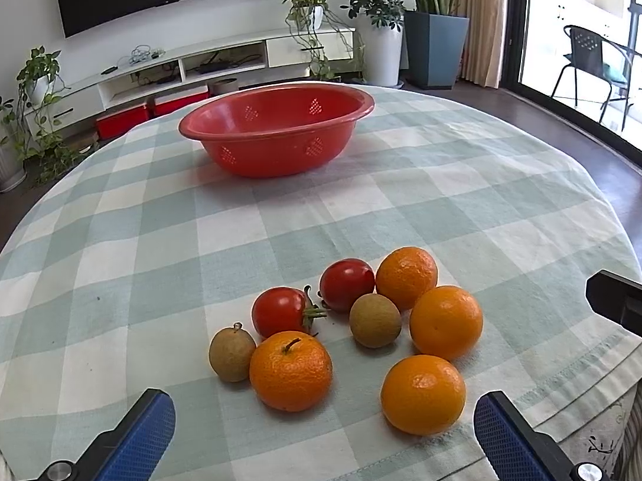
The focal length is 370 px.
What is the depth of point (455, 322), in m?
0.175
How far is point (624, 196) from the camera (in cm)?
126.0
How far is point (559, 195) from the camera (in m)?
0.308
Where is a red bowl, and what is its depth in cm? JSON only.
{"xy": [247, 142], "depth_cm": 27.6}
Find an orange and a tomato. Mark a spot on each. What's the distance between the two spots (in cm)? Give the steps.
Orange: pixel (421, 392), depth ≈ 14.5 cm
Tomato: pixel (346, 281), depth ≈ 20.4 cm
Difference in the image plane ≈ 5.6 cm
Depth difference = 20.4 − 14.5 = 5.9 cm
Straight-line distance = √(difference in the image plane² + depth difference²) = √(5.6² + 5.9²) = 8.1 cm
